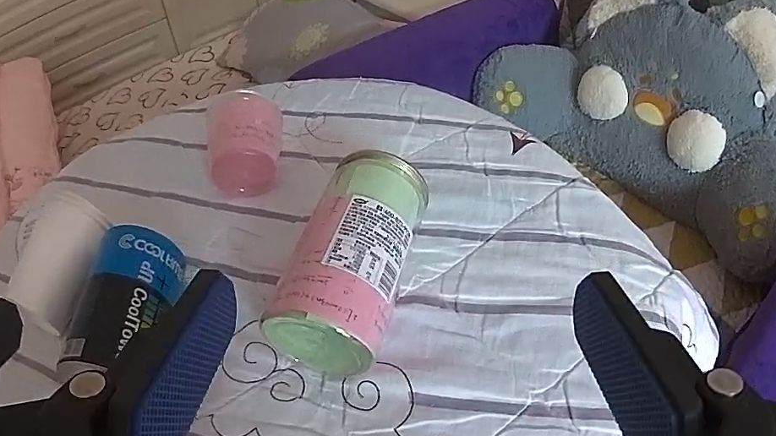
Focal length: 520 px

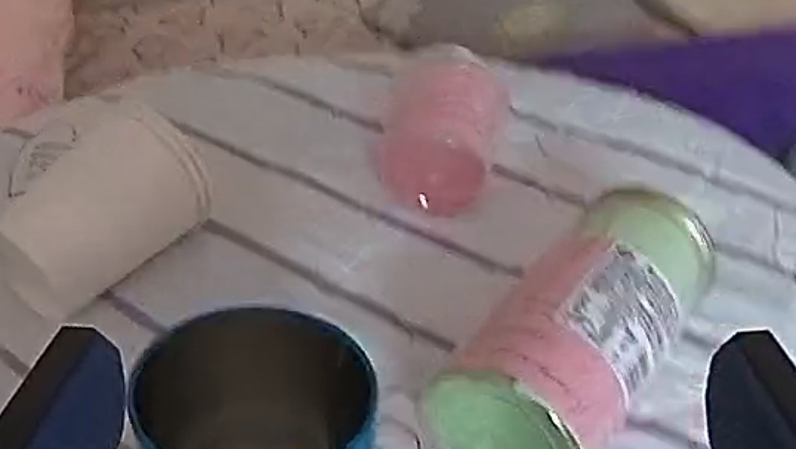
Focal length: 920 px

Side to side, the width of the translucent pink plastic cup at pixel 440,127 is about 6.0 cm.
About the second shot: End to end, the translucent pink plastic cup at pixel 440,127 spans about 8.5 cm.
